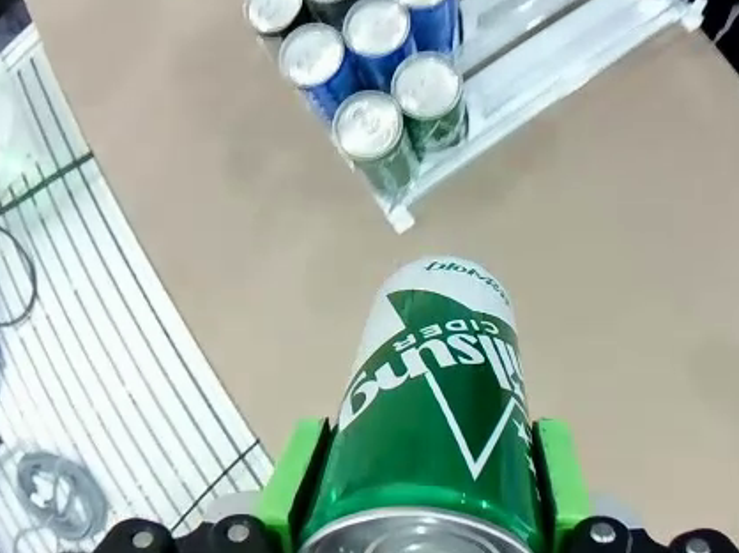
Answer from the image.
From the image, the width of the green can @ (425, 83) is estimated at 5cm.
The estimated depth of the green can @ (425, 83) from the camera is 45cm.
